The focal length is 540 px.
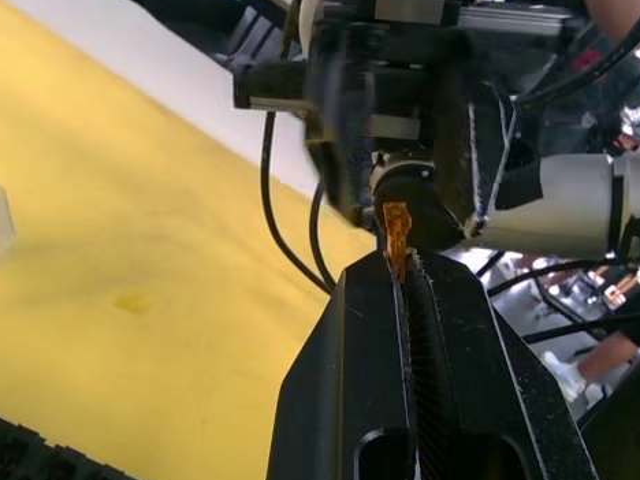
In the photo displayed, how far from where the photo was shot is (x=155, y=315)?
28.4 centimetres

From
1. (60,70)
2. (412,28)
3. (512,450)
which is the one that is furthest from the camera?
(60,70)

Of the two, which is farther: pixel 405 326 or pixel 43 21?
pixel 43 21

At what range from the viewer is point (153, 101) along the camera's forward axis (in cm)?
46.2

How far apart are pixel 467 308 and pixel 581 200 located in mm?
271

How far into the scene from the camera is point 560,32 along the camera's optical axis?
145 millimetres

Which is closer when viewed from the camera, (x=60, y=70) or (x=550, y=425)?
(x=550, y=425)

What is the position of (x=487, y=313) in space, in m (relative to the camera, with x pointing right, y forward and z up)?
(0.022, 0.071, -0.010)

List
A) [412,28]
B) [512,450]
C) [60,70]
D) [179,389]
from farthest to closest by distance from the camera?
[60,70] > [179,389] > [412,28] > [512,450]

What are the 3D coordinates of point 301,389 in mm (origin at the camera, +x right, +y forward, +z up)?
(-2, 64, -18)

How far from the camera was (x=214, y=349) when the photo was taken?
29.0 centimetres

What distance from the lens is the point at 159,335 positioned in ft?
0.903

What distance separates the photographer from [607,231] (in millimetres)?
304

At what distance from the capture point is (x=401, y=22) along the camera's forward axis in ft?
0.499

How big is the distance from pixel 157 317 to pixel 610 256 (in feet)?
0.854

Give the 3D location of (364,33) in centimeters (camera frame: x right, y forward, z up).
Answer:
(1.3, 15.3, 5.9)

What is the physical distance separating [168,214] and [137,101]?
0.138 m

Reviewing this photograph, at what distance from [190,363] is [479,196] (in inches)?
7.98

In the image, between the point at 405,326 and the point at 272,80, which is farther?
the point at 272,80

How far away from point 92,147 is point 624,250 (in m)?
0.342

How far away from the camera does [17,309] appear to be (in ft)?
0.782

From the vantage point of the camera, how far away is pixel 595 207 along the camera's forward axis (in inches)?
11.95

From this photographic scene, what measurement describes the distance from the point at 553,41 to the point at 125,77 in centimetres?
41.8
